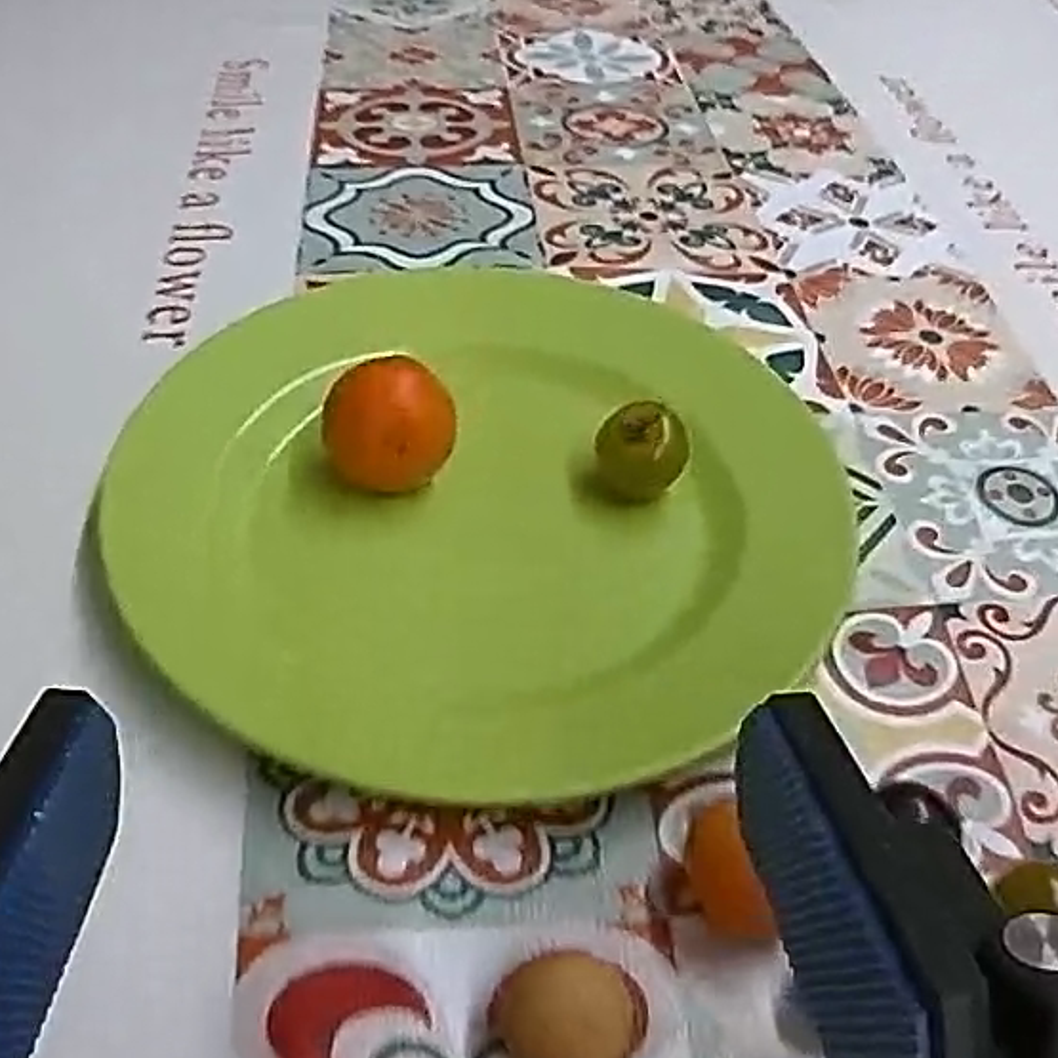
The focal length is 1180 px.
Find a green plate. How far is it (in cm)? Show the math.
Position in the image: (498, 633)
Opposite edges: (98, 536), (853, 536)
Span in pixels = 853 - 98 = 755 px
Physical span ≈ 21.7 cm
Depth = focal length · physical span / span in pixels = 1180 · 21.7 / 755 = 33.9 cm
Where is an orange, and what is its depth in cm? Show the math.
Position in the image: (393, 418)
Opposite edges: (389, 355), (389, 494)
Span in pixels = 494 - 355 = 139 px
Physical span ≈ 4.1 cm
Depth = focal length · physical span / span in pixels = 1180 · 4.1 / 139 = 34.8 cm
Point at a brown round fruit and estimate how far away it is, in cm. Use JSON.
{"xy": [561, 1013], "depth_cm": 21.5}
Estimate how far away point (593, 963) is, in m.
0.224
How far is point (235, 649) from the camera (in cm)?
29.8
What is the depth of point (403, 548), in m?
0.343
